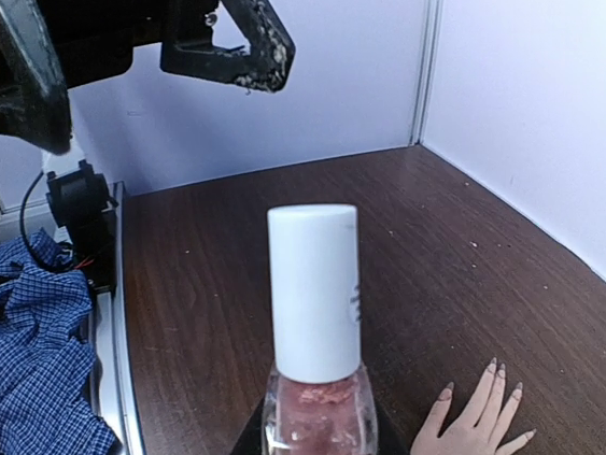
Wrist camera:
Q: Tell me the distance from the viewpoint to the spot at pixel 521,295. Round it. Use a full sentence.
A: Looking through the camera, the spot at pixel 521,295 is about 0.46 m away.
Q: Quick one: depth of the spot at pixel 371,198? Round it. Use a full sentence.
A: Relative to the camera, the spot at pixel 371,198 sits at a depth of 0.66 m.
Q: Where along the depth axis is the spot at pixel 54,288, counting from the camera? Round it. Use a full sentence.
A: From the lens, the spot at pixel 54,288 is about 0.38 m away.
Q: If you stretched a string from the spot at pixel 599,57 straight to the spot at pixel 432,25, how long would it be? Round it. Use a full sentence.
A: A straight line from the spot at pixel 599,57 to the spot at pixel 432,25 would be 0.43 m long.
